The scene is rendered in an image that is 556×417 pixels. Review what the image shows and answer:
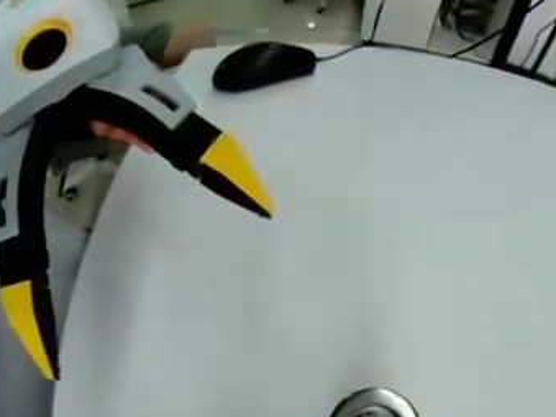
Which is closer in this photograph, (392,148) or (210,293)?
(210,293)

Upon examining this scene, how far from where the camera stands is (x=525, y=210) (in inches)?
9.45

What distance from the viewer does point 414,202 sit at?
25.3 centimetres

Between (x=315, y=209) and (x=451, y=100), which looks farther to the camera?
(x=451, y=100)

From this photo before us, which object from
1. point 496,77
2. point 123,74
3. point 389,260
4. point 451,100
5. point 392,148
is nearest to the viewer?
point 123,74

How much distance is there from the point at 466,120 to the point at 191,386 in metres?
0.33

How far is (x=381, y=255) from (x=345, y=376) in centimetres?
8.7

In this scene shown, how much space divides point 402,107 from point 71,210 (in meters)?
1.30

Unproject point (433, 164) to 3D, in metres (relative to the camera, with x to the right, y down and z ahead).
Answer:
(0.129, -0.041, 0.274)

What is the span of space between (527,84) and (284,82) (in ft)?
1.01

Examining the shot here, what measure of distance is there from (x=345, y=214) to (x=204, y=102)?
20.0 cm

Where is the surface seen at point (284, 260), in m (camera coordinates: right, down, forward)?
(0.004, 0.035, 0.236)

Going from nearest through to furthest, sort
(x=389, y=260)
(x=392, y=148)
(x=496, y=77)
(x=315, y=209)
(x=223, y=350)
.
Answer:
1. (x=223, y=350)
2. (x=389, y=260)
3. (x=315, y=209)
4. (x=392, y=148)
5. (x=496, y=77)

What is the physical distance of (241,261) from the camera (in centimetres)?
23.9

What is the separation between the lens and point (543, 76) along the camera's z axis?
4.949 feet

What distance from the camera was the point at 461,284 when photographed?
210 mm

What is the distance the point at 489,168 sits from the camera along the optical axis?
26.9cm

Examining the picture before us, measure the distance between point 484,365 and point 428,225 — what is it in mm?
109

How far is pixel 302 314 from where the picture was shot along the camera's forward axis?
0.697 ft

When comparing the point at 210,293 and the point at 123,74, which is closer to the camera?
the point at 123,74

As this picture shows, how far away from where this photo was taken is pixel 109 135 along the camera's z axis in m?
0.20

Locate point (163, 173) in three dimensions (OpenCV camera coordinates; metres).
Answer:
(-0.103, -0.034, 0.299)

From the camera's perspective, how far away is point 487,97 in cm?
32.9
